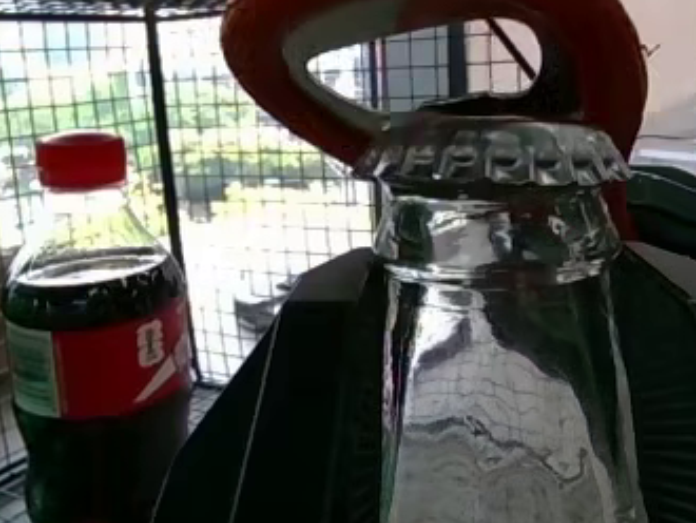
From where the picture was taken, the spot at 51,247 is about thirty centimetres away.
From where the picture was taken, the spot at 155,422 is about thirty-one centimetres away.
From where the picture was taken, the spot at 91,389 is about thirty centimetres away.
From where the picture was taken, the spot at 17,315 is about thirty centimetres away.
